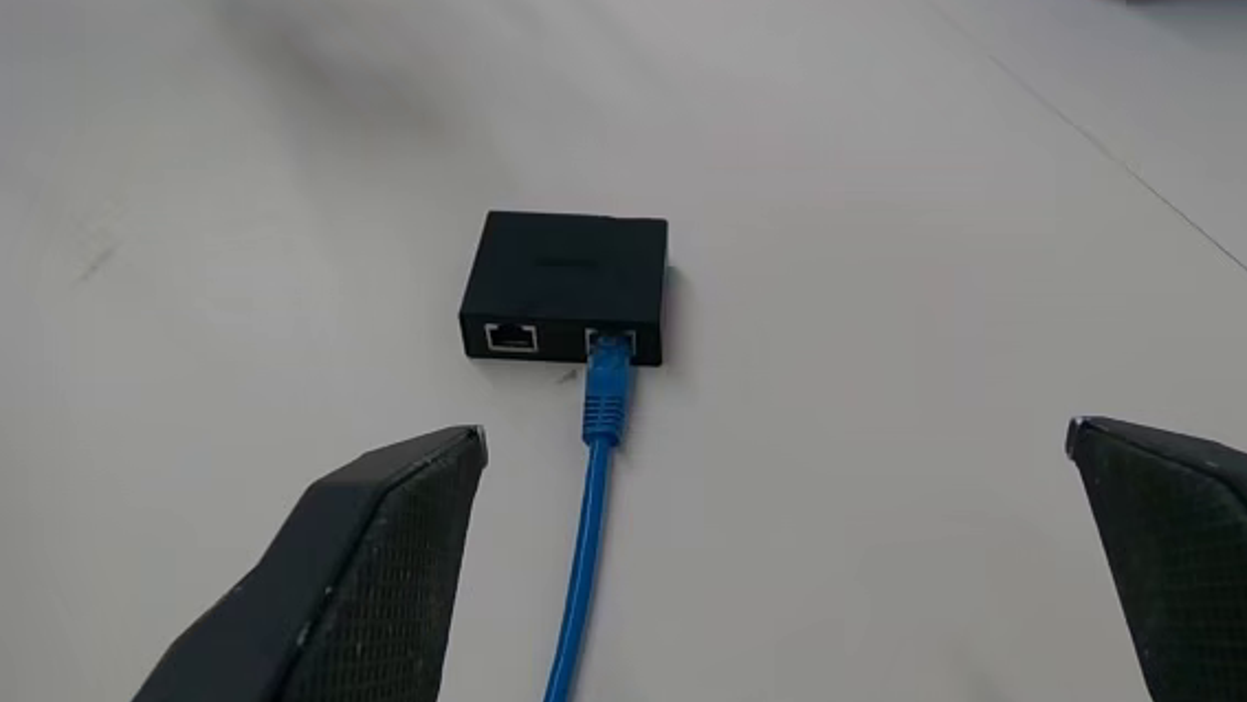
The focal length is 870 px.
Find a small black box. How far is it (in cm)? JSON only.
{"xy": [559, 278], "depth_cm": 23.3}
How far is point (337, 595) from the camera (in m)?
0.064
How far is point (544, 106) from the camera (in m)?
0.316
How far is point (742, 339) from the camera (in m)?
0.245
